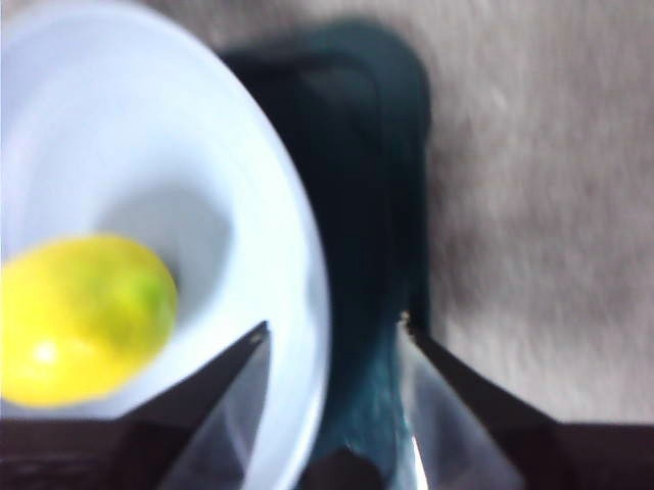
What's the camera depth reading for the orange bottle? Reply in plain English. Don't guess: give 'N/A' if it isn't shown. N/A
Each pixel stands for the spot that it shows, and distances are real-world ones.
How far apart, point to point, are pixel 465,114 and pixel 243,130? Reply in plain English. Going straight from pixel 465,114 to pixel 243,130 covers 6.8 cm.
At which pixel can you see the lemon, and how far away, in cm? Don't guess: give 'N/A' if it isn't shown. 83,317, 13.0 cm
